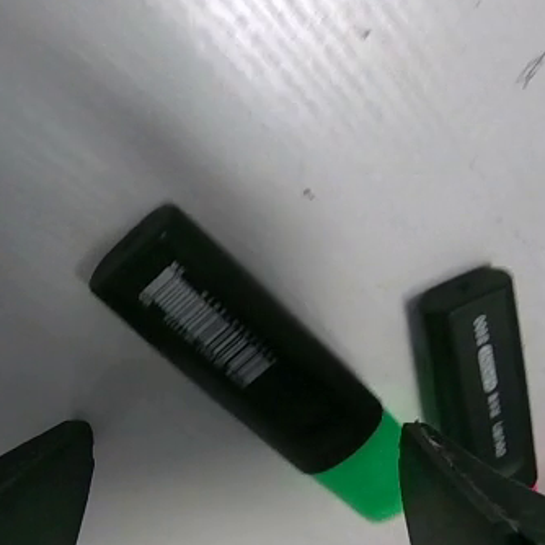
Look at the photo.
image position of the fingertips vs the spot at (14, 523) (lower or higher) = higher
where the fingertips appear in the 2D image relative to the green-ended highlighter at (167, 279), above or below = below
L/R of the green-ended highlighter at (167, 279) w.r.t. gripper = left
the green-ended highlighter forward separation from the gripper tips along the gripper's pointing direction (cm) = 0.8
